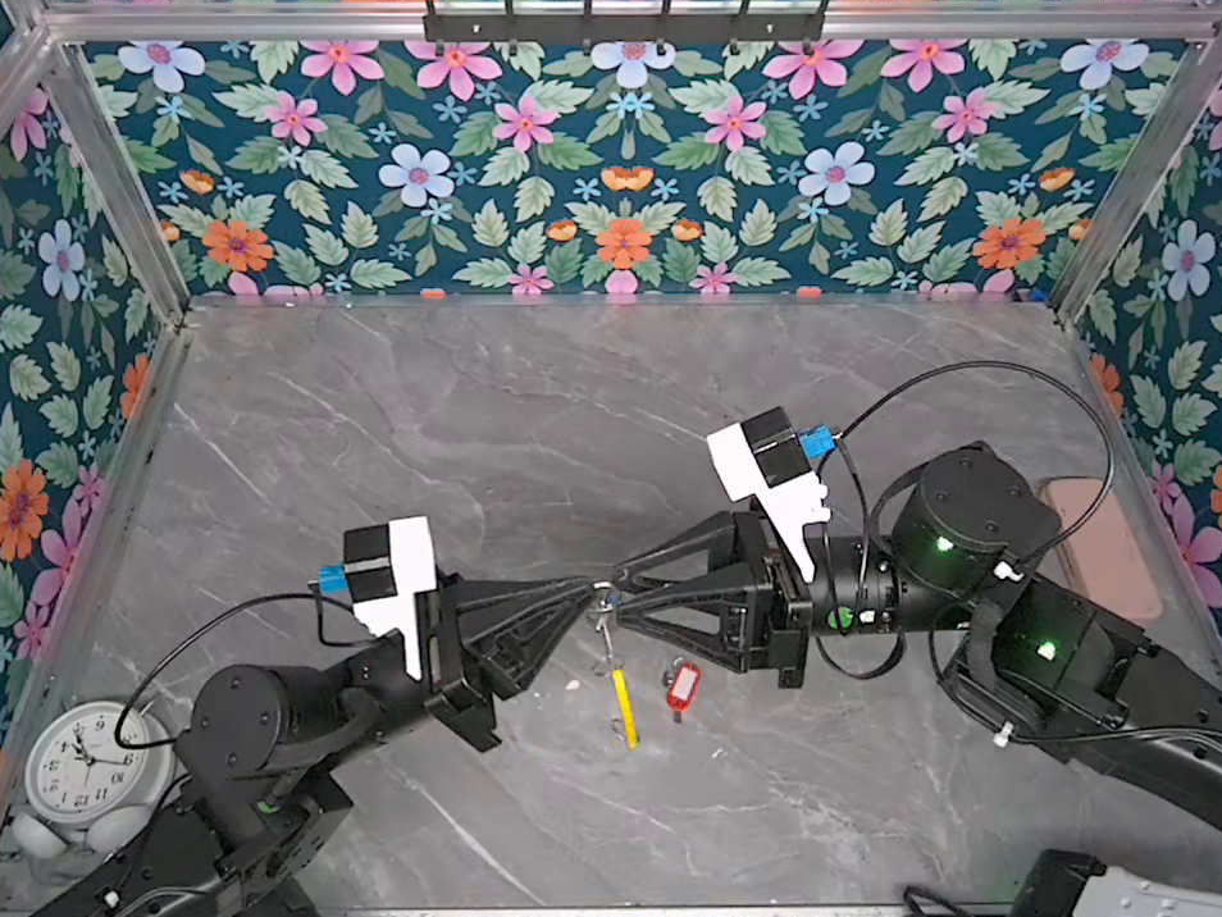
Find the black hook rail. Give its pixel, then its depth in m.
(587, 26), 0.934 m
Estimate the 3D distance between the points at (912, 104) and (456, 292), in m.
0.605
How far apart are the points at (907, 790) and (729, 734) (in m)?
0.164
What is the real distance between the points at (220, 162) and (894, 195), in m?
0.808
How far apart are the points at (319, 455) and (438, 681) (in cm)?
61.9
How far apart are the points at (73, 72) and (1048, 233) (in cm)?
115.9
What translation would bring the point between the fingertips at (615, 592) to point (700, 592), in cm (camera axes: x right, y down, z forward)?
4.5, -0.7, -3.1
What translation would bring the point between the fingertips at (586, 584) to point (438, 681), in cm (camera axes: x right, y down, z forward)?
-8.1, 4.5, -4.0
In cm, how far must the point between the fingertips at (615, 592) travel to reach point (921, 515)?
17.6
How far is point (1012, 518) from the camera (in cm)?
46.9
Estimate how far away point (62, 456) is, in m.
1.033
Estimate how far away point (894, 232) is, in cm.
119.1
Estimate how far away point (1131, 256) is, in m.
1.149
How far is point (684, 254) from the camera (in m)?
1.215
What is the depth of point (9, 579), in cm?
93.8
